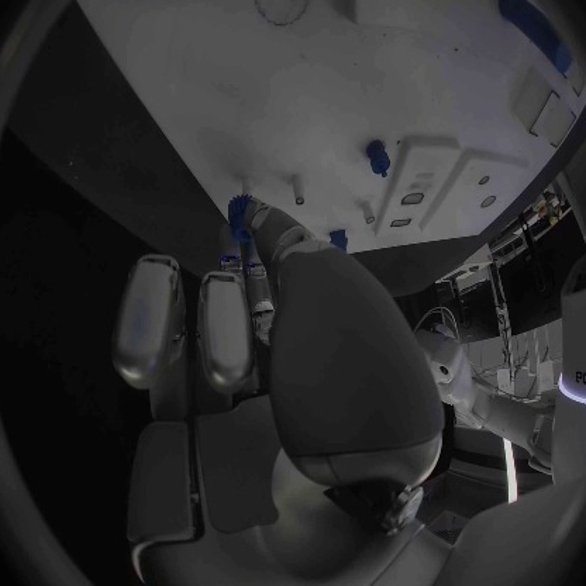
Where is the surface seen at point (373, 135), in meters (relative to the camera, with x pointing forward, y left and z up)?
(0.108, -0.058, 0.088)

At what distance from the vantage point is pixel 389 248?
272 mm

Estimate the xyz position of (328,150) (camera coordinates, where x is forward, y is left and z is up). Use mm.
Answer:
(119, -26, 82)

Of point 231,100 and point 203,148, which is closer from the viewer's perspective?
point 231,100

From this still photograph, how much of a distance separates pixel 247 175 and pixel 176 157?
55mm

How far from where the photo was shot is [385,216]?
0.592ft

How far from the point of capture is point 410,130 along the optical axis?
100 millimetres

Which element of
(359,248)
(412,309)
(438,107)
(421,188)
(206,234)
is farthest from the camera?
(412,309)

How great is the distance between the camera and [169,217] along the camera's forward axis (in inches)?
6.26

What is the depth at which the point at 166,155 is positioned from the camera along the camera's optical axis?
4.02 inches

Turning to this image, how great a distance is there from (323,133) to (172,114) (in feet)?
0.32

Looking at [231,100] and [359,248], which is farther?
[359,248]

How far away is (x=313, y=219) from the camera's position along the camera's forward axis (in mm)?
193

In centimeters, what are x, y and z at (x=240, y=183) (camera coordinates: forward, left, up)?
(13.9, 4.3, 7.0)

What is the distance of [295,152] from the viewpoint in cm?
11.9

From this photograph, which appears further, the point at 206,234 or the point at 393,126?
the point at 206,234

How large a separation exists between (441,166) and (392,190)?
5.0cm

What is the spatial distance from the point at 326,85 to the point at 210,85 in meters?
0.06

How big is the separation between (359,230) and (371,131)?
0.12 metres

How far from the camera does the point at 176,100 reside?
2.83 inches

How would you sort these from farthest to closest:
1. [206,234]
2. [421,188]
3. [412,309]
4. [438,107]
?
[412,309] → [206,234] → [421,188] → [438,107]

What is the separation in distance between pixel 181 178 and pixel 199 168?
0.02 metres

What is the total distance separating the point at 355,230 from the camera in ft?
0.71
